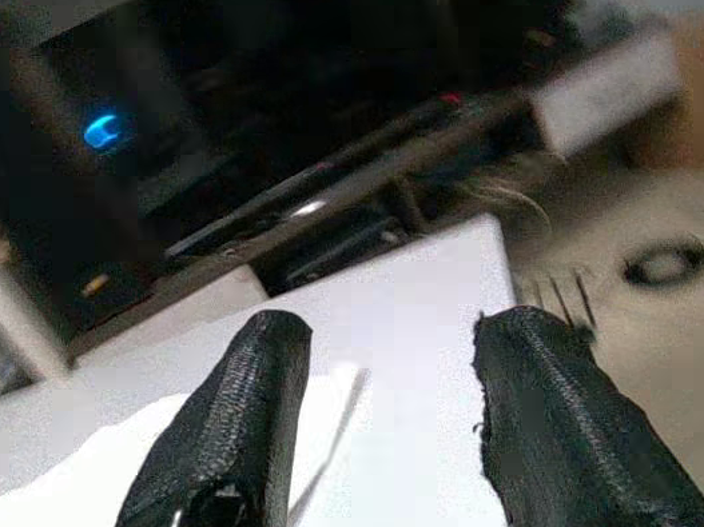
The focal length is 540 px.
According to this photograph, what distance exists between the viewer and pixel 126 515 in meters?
0.060

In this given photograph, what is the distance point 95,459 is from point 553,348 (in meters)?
0.548

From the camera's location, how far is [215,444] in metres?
0.063

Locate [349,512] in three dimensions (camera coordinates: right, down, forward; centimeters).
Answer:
(-0.2, 14.5, 30.8)

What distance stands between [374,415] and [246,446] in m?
0.331

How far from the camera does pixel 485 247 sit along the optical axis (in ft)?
1.810

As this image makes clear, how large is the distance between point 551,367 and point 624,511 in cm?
2.2

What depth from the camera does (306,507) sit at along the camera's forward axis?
1.079 feet

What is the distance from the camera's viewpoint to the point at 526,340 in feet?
0.272

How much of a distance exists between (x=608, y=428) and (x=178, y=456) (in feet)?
0.169

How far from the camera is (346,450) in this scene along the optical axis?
361mm

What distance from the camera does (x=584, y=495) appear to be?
0.198 feet

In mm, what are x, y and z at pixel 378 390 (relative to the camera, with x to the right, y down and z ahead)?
(20, 96, 406)

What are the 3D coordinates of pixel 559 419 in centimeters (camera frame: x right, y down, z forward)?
(2.6, 2.0, 6.8)

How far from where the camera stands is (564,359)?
7.6 centimetres

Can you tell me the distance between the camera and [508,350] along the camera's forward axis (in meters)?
0.085

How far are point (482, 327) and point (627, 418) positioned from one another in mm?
37

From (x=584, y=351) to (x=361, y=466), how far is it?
0.285 m
